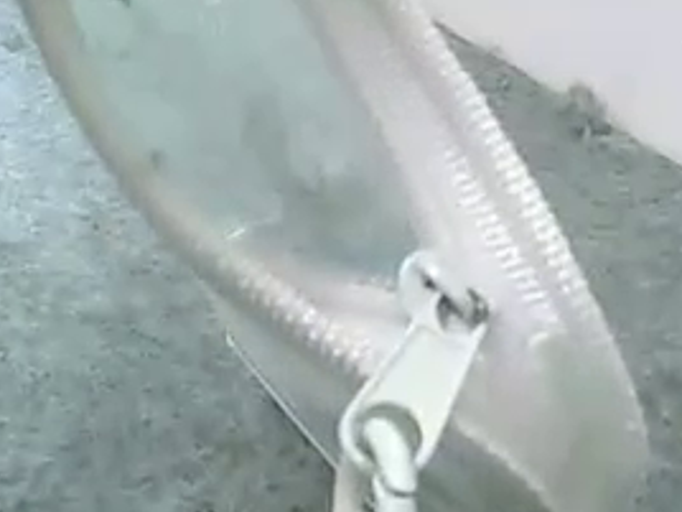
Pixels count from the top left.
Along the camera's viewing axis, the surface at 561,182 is forty-seven centimetres out.
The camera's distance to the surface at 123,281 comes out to thirty-seven centimetres.
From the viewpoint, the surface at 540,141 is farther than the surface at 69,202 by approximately nine centimetres.
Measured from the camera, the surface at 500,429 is sixteen centimetres away.
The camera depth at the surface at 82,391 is thirty-three centimetres.
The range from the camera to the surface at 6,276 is thirty-seven centimetres.
